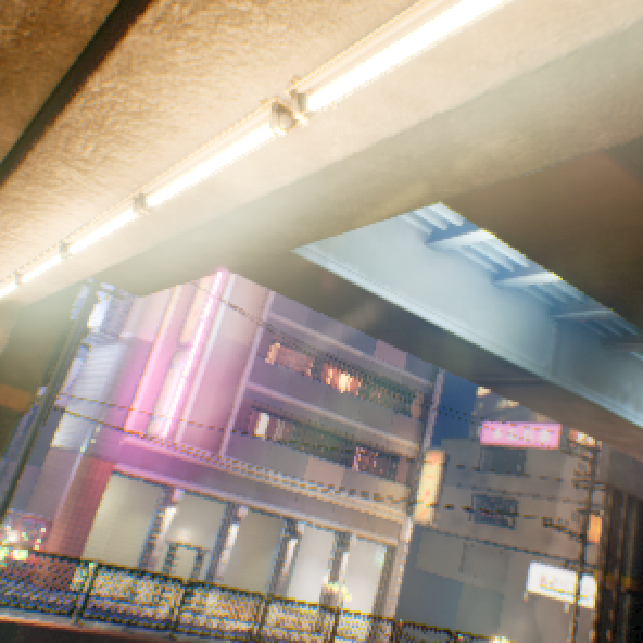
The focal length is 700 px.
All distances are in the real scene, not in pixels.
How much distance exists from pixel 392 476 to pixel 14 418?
24.9 m

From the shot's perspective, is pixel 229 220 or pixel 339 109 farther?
pixel 229 220

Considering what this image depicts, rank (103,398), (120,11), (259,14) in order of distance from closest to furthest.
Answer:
1. (259,14)
2. (120,11)
3. (103,398)

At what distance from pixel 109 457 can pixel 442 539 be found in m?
25.7

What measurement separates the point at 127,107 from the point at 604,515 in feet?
75.6

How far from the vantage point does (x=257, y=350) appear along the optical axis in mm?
31472

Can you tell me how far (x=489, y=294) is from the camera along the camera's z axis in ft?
42.2

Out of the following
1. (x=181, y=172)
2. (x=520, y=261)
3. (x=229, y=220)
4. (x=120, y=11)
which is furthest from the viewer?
(x=520, y=261)

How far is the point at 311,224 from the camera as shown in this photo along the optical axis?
721 centimetres

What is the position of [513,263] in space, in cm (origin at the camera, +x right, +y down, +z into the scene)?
(361, -110, 1267)

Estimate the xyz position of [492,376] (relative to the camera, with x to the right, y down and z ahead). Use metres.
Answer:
(3.59, 1.11, 14.41)

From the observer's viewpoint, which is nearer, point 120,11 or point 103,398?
point 120,11

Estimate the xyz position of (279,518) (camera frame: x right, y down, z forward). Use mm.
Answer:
(-2115, 10377, 38622)

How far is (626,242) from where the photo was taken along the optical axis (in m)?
7.44

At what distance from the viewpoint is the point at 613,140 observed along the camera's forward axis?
445 cm

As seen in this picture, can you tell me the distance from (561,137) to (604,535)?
2167 centimetres

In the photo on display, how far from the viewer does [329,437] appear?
110 feet

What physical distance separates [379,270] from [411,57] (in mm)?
8222

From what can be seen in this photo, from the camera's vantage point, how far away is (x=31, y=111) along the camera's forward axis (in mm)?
6467

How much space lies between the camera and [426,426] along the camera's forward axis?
34.6 m

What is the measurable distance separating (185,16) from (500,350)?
1045 centimetres

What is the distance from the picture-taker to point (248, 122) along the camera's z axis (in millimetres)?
4269

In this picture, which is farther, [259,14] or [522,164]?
[522,164]
